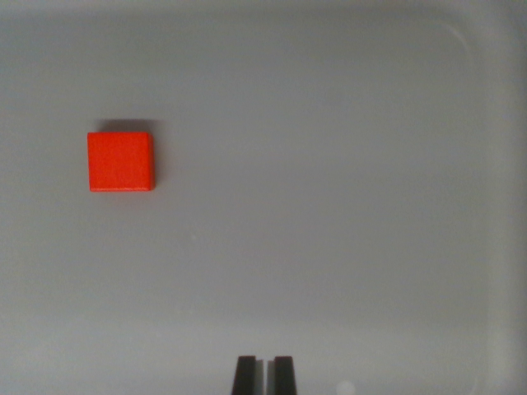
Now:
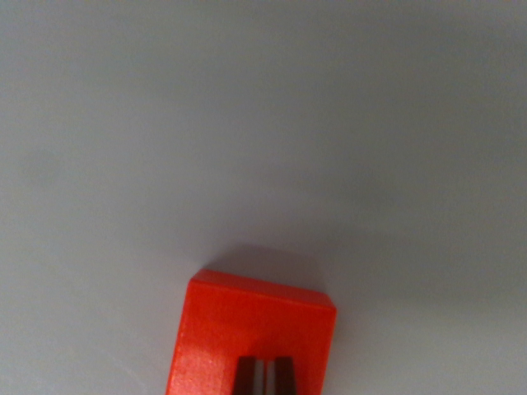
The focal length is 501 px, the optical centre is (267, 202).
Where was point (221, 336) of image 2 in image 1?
[105, 152]
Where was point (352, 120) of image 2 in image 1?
[145, 61]
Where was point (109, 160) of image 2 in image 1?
[47, 97]
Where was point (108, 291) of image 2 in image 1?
[59, 152]
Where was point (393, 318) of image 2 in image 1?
[181, 140]
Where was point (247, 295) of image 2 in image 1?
[111, 135]
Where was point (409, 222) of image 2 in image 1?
[178, 99]
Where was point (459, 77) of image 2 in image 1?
[184, 35]
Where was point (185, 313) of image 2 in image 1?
[89, 146]
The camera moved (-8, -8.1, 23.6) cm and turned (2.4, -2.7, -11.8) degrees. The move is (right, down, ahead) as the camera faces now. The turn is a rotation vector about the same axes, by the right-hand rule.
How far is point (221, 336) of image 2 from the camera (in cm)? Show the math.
Same point in image 1: (105, 152)
Lens distortion: small
Without the rotation = (105, 152) rotated by (-2.4, 2.7, 11.8) degrees = (142, 144)
Shift in y = 144 − 336 = -192 px
Pixels from centre = 144 − 202 = -58 px
Depth = (focal length × move down − pixels from centre × move ahead) ÷ shift = (501 × (-8.1) − (-58) × 23.6) ÷ (-192) = (-4058.1 − (-1368.8)) ÷ (-192) = -2689.3 ÷ (-192) = 14.0 cm
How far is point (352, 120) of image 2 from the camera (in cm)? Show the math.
Same point in image 1: (145, 61)
Lens distortion: small
Without the rotation = (145, 61) rotated by (-2.4, 2.7, 11.8) degrees = (199, 65)
Shift in x = 199 − 352 = -153 px
Pixels from centre = 199 − 267 = -68 px
Depth = (focal length × move right − pixels from centre × move ahead) ÷ shift = (501 × (-8) − (-68) × 23.6) ÷ (-153) = (-4008 − (-1604.8)) ÷ (-153) = -2403.2 ÷ (-153) = 15.7 cm
